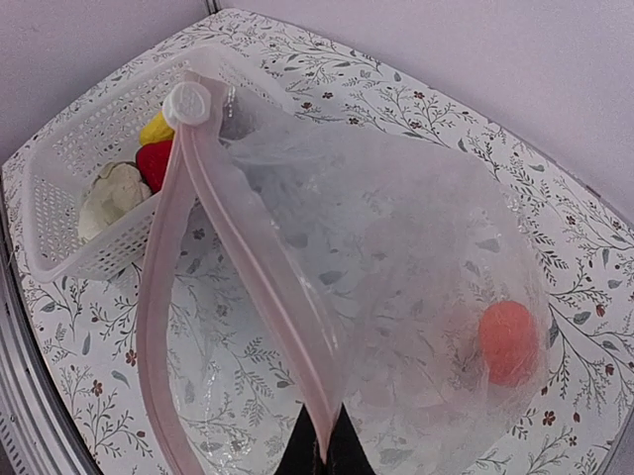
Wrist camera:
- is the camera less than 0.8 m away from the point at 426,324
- yes
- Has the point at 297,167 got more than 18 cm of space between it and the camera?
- yes
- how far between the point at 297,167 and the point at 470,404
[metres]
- 0.339 m
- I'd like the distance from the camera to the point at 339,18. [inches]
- 21.5 in
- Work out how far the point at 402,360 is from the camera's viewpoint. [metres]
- 0.306 m
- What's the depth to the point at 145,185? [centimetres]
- 35.8 cm
